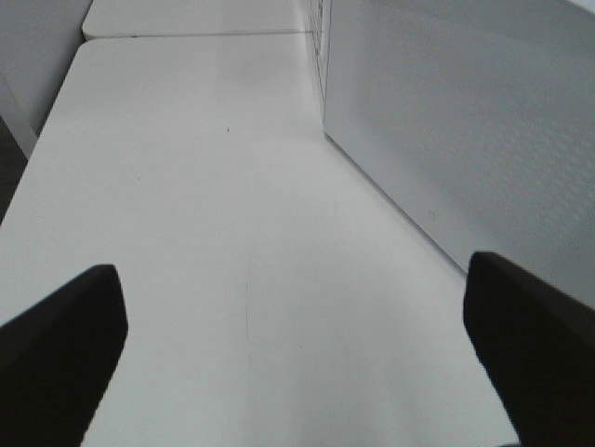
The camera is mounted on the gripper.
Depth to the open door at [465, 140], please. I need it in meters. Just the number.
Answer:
0.359
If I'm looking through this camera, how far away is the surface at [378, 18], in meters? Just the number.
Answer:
0.393
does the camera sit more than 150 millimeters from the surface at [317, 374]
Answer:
Yes
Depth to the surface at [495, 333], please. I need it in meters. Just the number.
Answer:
0.110
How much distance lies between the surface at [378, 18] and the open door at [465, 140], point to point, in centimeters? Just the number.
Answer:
12.9
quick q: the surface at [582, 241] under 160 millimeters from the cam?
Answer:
No
